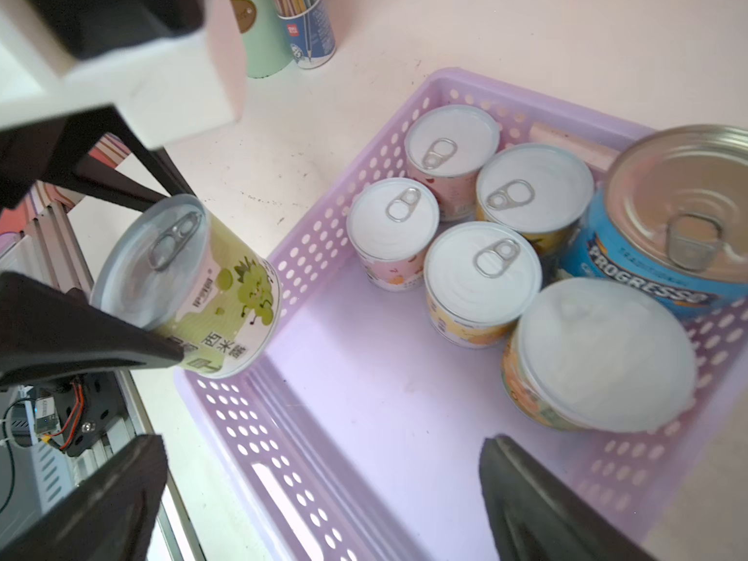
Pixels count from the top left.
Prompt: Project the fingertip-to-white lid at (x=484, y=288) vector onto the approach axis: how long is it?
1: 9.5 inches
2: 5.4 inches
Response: 2

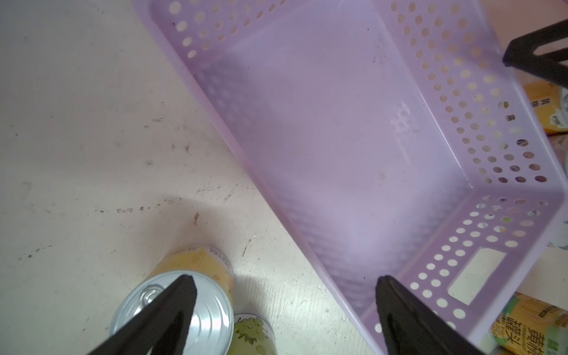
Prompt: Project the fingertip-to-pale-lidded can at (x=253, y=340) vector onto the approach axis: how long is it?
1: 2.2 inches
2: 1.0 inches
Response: 2

